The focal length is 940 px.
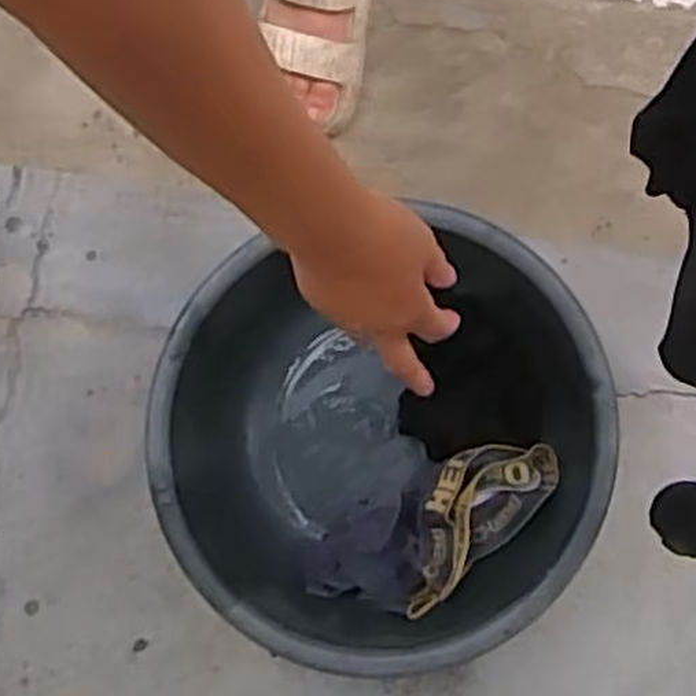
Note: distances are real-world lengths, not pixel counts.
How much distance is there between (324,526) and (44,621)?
25.1 cm

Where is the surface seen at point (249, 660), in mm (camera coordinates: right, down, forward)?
(-80, 261, 831)

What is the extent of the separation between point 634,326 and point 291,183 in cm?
51.5

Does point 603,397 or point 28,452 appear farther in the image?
point 28,452

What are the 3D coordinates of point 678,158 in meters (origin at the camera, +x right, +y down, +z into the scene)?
(0.137, -0.078, 0.374)

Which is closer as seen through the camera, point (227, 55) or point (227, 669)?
point (227, 55)

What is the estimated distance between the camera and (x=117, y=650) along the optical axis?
0.84m

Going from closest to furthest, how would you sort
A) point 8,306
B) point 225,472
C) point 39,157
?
point 225,472, point 8,306, point 39,157

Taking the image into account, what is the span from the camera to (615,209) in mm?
939

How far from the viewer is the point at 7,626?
849 mm

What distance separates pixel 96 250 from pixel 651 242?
530mm

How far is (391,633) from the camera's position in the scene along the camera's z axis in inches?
29.31

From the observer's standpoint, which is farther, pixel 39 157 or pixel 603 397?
pixel 39 157

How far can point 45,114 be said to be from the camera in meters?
1.00

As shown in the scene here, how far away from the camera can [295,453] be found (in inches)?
32.69

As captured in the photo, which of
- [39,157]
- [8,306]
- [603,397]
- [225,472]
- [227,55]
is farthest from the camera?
[39,157]

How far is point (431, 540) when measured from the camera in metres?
0.78

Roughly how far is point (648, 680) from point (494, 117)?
0.57 m

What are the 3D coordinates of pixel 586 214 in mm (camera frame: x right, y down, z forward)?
(249, -138, 952)

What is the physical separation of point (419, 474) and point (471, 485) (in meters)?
0.07

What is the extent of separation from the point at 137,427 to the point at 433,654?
1.070 feet

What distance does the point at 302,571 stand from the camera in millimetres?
794

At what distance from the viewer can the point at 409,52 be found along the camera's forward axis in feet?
3.32
